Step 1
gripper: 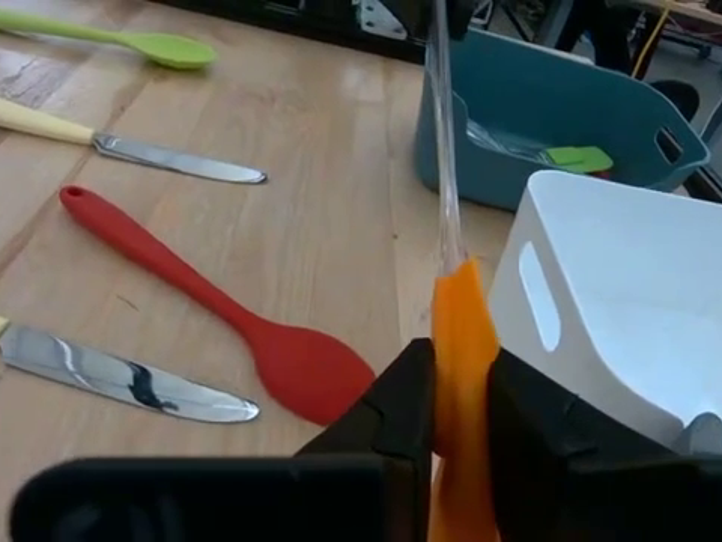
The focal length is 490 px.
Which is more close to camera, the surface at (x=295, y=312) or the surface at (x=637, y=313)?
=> the surface at (x=295, y=312)
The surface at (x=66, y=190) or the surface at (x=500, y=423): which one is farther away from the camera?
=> the surface at (x=66, y=190)
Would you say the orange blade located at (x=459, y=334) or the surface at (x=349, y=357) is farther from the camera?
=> the surface at (x=349, y=357)
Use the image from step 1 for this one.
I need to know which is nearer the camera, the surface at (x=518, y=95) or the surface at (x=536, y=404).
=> the surface at (x=536, y=404)
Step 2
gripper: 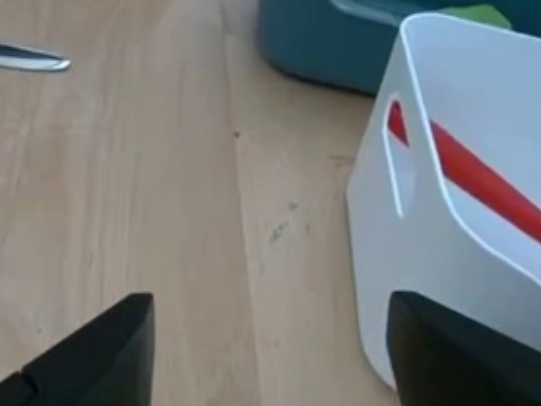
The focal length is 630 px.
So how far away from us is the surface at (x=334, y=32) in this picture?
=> approximately 32.5 cm
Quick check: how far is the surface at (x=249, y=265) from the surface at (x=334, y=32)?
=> approximately 14.0 cm
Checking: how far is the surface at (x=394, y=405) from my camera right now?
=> approximately 22.7 cm
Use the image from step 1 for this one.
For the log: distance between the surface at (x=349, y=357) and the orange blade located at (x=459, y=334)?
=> approximately 15.0 cm
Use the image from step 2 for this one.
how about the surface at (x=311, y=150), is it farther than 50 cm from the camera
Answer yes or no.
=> no
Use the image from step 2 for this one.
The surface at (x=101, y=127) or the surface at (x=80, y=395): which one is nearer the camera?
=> the surface at (x=80, y=395)
